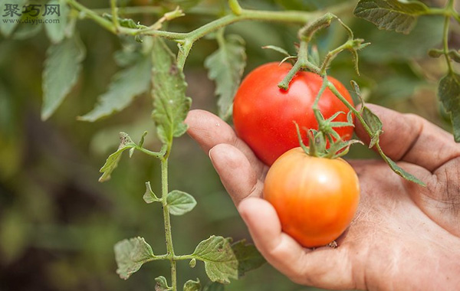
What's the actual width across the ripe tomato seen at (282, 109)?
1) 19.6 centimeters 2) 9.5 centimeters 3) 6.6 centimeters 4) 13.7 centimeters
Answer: 3)
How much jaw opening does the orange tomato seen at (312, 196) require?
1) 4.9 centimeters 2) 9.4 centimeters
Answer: 1)
